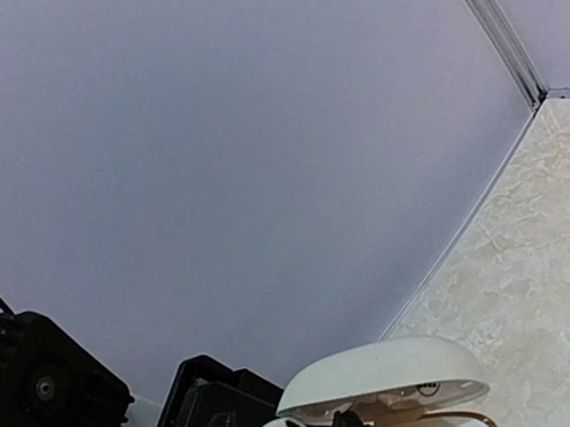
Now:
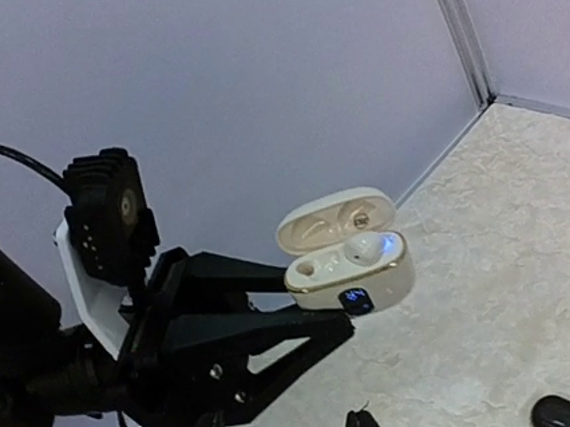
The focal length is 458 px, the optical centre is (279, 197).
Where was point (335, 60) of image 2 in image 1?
[371, 83]
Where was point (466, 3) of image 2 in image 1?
out of view
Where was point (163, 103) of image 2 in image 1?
[195, 156]
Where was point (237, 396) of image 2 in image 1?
moved
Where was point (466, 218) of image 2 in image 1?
[538, 228]
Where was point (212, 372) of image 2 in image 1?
moved
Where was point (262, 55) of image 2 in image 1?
[293, 90]
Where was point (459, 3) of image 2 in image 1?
[489, 0]
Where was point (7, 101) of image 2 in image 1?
[31, 175]
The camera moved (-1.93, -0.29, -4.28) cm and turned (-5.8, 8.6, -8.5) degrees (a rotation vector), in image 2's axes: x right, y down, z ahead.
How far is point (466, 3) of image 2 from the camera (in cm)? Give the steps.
Same point in image 1: out of view, so can't triangulate
Depth by eye ≈ 67.1 cm
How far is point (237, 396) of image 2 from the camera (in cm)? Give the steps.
Same point in image 1: it moved, so can't triangulate
Depth by eye ≈ 20.2 cm
